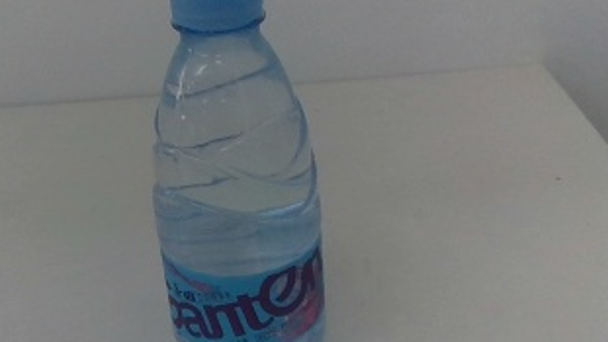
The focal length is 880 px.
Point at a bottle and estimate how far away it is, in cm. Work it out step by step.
Position in the image: (237, 213)
Endpoints: (158, 179), (316, 172)
Apparent size = √((316 - 158)² + (179 - 172)²) = 158 px
Actual size ≈ 6.0 cm
Distance from the camera = focal length · actual size / apparent size = 880 · 6.0 / 158 = 33.4 cm
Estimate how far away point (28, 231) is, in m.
0.487
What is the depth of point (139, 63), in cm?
63.1
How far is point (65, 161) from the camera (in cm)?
55.8
